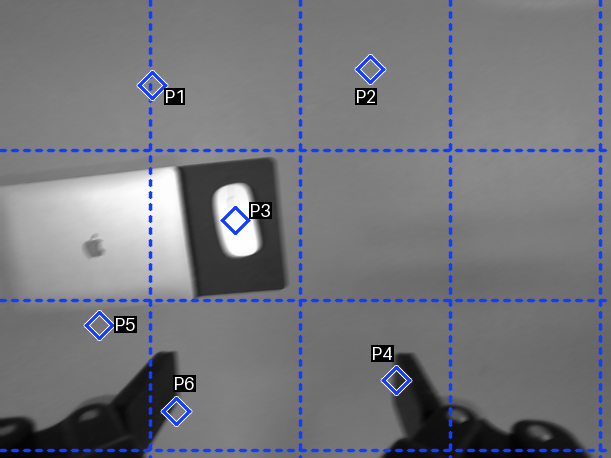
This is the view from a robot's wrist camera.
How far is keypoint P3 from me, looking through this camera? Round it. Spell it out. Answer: Fifty-seven centimetres.
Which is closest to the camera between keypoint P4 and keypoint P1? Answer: Keypoint P4.
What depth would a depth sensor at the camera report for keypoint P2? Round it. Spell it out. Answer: Fifty-six centimetres.
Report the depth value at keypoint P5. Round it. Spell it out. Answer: Sixty centimetres.
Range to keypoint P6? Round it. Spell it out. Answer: Sixty-two centimetres.
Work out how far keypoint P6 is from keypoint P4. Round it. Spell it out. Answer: Fifty-eight centimetres.
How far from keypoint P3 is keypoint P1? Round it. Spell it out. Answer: Twenty-four centimetres.
